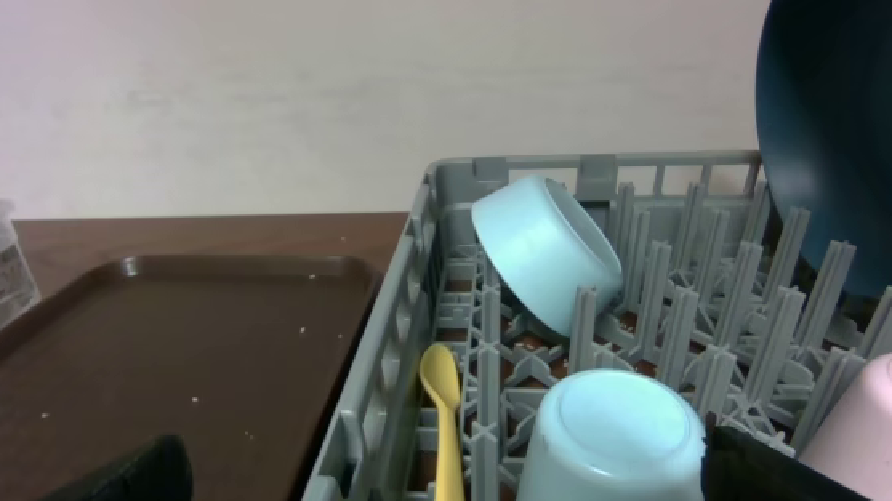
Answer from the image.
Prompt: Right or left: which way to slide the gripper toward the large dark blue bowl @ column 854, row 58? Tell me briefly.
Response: From what I can see, right.

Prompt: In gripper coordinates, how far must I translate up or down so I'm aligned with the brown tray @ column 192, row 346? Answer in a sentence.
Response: It's 144mm down in the gripper's frame.

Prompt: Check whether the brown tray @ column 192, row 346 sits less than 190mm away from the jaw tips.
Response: no

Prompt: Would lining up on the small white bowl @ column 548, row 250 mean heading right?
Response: yes

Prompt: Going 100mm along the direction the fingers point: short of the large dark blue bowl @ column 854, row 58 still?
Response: yes

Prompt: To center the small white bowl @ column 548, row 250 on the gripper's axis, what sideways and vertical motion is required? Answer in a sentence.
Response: Shift 67mm right and 40mm down.

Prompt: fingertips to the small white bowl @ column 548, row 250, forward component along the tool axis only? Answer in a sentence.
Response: That'd be 225mm.

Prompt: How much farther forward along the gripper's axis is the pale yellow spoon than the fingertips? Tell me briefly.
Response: 206mm.

